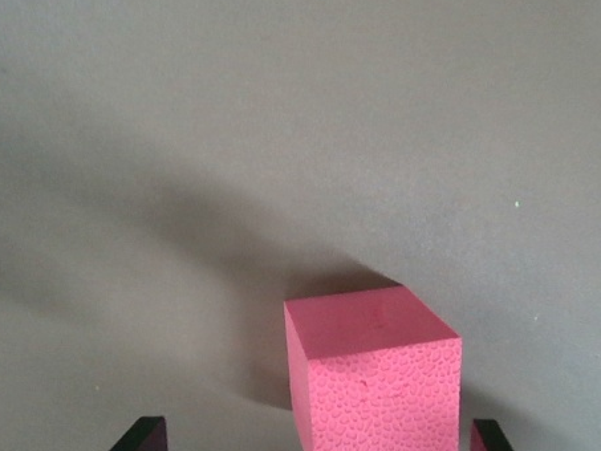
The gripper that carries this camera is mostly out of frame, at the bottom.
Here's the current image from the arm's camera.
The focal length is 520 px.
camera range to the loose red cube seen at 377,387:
8 inches.
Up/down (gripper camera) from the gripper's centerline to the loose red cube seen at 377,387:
Up.
